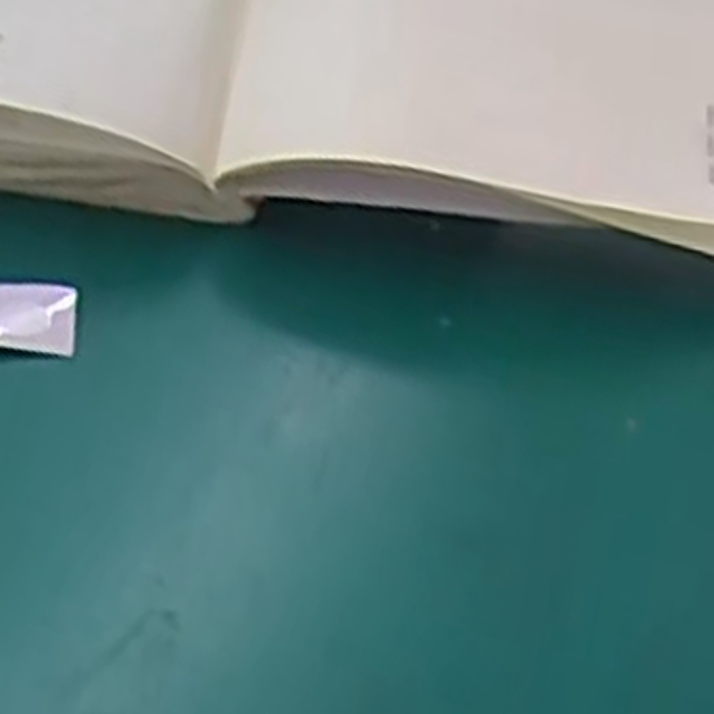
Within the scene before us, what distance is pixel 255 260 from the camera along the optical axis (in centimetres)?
30.1

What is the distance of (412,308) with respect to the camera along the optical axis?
28.8cm

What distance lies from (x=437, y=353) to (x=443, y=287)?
17 mm

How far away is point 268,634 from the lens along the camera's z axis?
0.217 meters

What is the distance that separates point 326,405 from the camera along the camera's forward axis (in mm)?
256

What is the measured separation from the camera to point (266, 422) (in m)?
0.252

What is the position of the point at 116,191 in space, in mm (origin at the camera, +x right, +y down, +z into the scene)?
(-51, -35, 299)

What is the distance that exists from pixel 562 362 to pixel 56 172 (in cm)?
11.2

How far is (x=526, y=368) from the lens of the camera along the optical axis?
0.276 metres

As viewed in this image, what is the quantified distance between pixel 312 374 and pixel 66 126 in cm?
7.2

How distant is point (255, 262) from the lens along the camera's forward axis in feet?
0.985

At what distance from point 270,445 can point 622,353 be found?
7.6 centimetres

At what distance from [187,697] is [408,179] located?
0.404 ft

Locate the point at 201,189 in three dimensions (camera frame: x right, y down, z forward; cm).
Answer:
(-3.3, -3.5, 29.6)

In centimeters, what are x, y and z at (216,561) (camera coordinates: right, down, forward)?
(-2.3, 3.3, 22.6)

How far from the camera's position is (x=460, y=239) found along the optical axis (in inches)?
11.68

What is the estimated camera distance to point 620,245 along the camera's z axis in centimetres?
29.4
